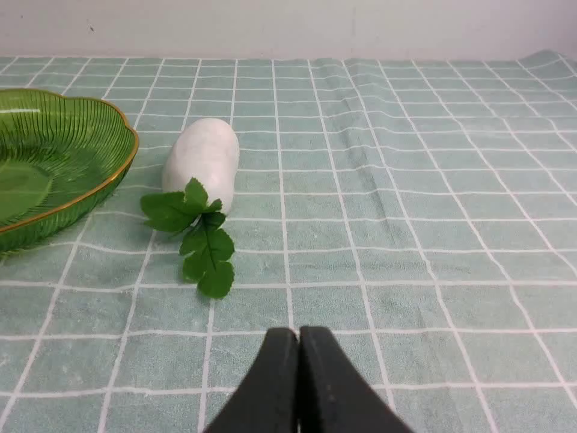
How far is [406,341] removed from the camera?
1.011ft

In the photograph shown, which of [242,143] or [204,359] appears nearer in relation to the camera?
[204,359]

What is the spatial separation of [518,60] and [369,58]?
0.193 m

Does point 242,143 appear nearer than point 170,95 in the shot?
Yes

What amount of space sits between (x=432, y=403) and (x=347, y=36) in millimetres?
552

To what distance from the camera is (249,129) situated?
0.542 m

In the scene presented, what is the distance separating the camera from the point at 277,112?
57.9cm

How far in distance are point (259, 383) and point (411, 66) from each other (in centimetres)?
67.3

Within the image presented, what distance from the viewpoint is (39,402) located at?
270 millimetres

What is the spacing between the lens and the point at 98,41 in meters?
0.716

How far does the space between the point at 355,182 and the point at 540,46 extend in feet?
1.436

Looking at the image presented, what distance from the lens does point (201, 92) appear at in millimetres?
622

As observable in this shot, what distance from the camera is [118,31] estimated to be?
70.8cm

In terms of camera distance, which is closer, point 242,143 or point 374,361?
point 374,361

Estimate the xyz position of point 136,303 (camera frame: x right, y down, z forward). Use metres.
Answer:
(-0.092, 0.053, 0.329)

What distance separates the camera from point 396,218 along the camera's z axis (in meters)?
0.412

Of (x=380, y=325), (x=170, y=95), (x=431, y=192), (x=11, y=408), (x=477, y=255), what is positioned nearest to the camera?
(x=11, y=408)

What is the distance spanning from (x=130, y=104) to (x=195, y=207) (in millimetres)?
298

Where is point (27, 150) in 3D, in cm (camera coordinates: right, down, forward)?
(-23.1, -5.8, 48.4)

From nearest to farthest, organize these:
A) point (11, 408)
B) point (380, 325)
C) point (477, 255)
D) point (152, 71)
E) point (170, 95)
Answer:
point (11, 408)
point (380, 325)
point (477, 255)
point (170, 95)
point (152, 71)

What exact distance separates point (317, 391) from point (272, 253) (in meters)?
0.287

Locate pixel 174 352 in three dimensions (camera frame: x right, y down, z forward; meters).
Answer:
(-0.063, 0.075, 0.298)

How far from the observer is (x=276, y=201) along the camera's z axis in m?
0.431
